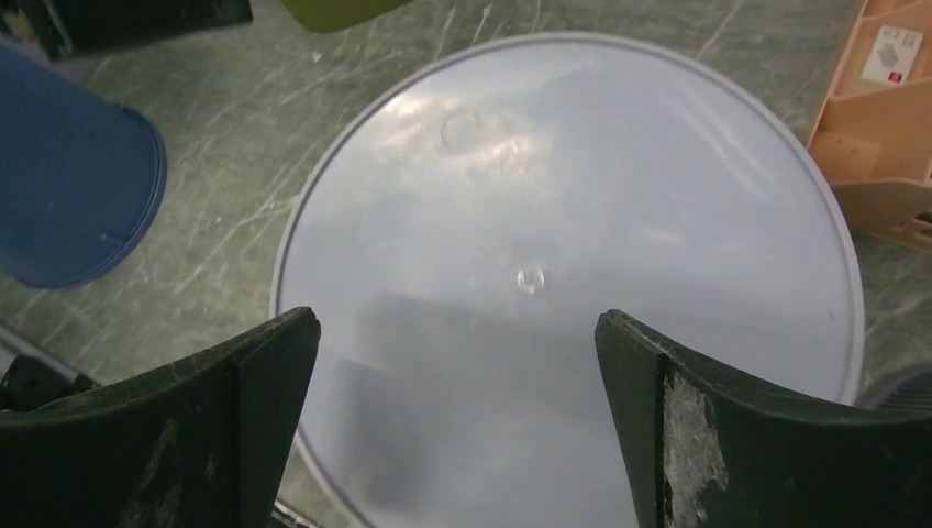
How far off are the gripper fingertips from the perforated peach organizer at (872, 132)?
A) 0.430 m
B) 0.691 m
A
